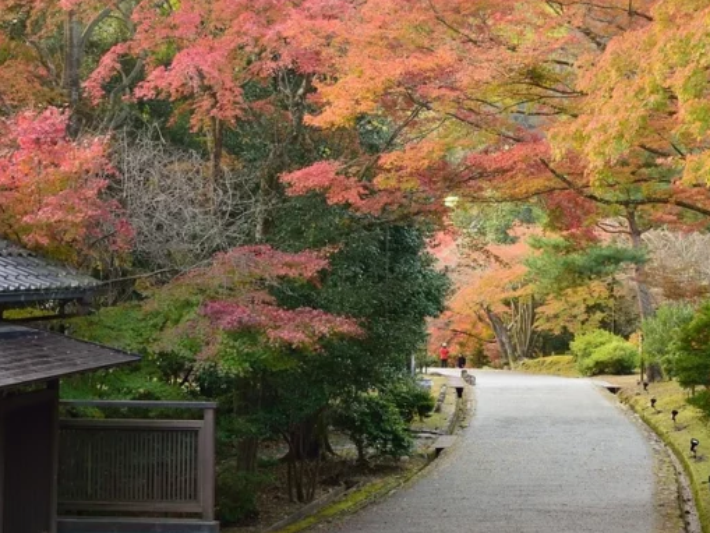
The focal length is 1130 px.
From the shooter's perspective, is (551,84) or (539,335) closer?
(551,84)

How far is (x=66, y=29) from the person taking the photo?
1670 cm

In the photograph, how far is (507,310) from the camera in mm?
46829

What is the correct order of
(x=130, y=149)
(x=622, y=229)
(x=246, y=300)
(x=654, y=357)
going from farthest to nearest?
(x=654, y=357)
(x=622, y=229)
(x=130, y=149)
(x=246, y=300)

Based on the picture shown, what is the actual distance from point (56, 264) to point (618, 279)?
3083 cm

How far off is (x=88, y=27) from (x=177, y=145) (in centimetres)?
203

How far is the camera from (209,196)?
1384 centimetres

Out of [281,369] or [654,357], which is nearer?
[281,369]

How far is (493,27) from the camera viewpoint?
1255cm

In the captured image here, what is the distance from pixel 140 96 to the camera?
14.8 meters

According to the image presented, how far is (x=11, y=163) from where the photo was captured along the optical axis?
38.7 ft

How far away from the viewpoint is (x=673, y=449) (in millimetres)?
21144

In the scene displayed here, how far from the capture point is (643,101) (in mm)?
10158

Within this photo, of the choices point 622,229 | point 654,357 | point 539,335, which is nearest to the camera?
point 622,229

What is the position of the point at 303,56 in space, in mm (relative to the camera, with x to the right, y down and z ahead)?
(-624, -2560, 13795)

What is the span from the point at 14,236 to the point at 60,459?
2546 millimetres

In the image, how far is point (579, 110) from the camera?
1213 cm

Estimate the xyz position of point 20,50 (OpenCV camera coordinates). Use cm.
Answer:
(-485, -315, 1691)

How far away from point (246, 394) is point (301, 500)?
259cm

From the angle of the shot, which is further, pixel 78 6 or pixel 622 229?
pixel 622 229

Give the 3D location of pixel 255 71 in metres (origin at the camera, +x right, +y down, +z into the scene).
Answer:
(-1.22, -2.41, 14.09)

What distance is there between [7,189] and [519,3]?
18.6ft

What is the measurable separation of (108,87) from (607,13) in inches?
309
